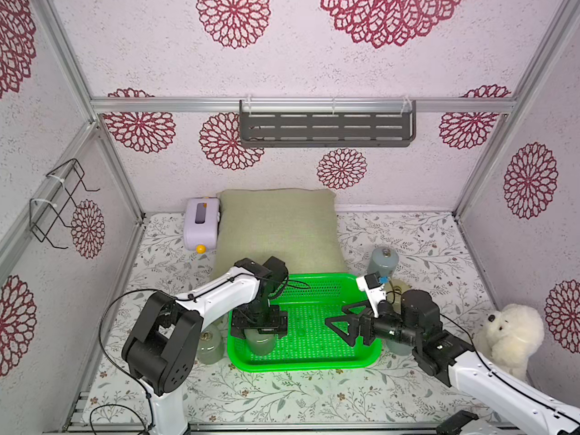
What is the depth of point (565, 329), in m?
0.82
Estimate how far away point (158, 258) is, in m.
1.12
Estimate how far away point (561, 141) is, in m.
0.83
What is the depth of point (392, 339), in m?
0.69
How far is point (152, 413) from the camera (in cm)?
57.4
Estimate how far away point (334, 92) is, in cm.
94.9
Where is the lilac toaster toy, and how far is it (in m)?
(201, 215), 1.100 m
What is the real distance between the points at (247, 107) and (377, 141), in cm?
37.7
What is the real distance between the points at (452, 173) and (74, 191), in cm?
115.6
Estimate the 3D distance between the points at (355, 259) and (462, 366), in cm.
57.5
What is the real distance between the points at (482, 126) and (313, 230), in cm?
61.4
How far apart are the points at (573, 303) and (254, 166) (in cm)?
94.4
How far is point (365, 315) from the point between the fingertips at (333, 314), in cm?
10.5
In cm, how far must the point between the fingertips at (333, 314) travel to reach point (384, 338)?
12.7
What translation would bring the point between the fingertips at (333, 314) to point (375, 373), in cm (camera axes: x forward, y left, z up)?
9.2, -12.2, -17.3
